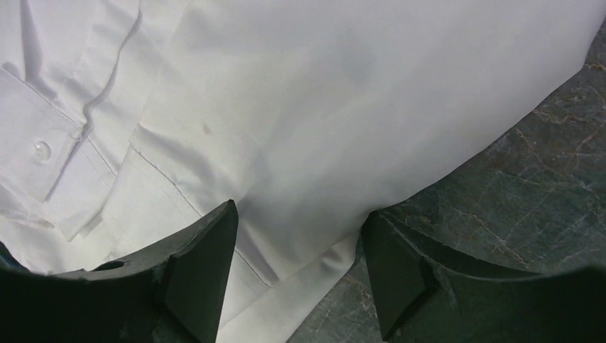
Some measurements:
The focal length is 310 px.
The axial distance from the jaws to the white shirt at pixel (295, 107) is 31 millimeters.
